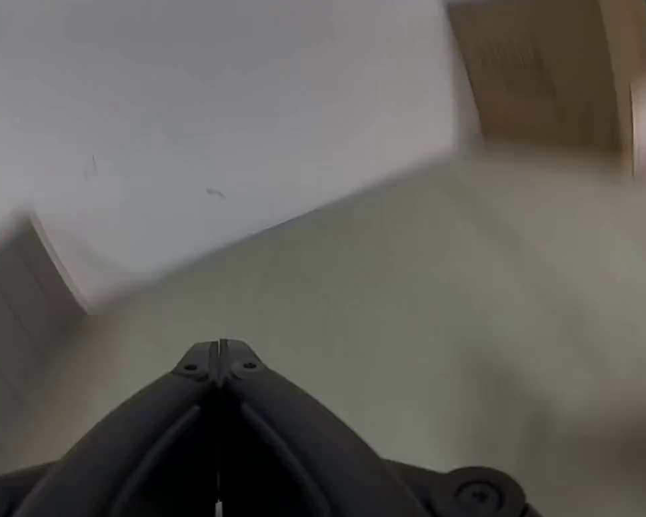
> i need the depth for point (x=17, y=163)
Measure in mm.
Approximately 925 mm.
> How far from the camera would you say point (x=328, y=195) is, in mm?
1170 mm or so.
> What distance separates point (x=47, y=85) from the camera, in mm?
Looks like 858 mm.
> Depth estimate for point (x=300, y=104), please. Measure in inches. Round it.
Maybe 41 in.
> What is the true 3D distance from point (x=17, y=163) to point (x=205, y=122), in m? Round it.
Somewhere around 0.67 m.
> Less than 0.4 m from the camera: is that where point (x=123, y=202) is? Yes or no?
No.
